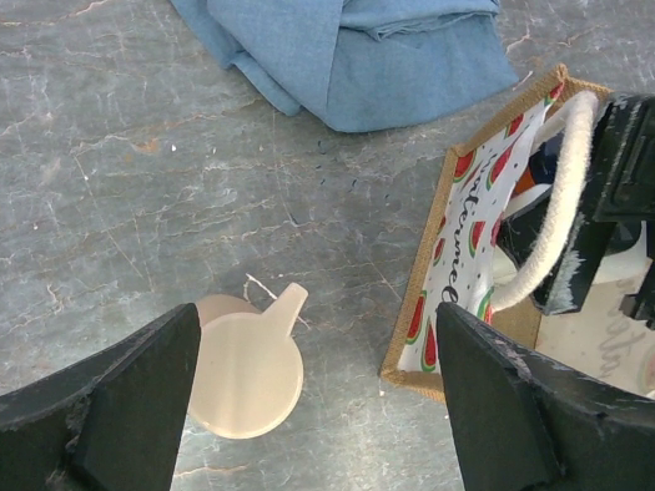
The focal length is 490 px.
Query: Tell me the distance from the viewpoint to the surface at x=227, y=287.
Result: The surface at x=227, y=287 sits about 393 mm away.
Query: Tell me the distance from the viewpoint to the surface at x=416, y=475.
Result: The surface at x=416, y=475 sits about 397 mm away.
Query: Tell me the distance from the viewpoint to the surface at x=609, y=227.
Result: The surface at x=609, y=227 sits about 207 mm away.
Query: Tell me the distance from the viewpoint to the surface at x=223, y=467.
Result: The surface at x=223, y=467 sits about 368 mm away.
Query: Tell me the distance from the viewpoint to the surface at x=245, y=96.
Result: The surface at x=245, y=96 sits about 426 mm away.
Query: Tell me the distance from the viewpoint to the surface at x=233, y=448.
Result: The surface at x=233, y=448 sits about 372 mm away.
